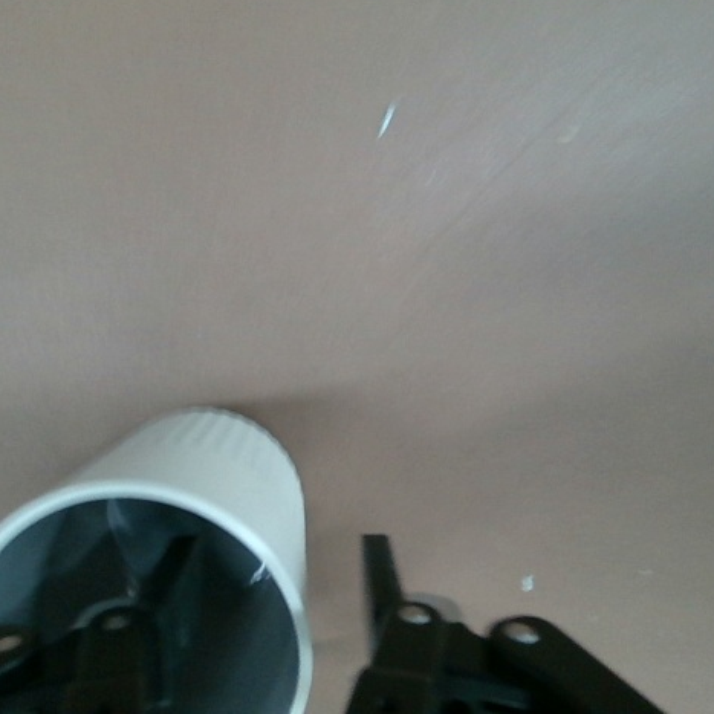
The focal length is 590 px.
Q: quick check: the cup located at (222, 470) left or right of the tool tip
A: left
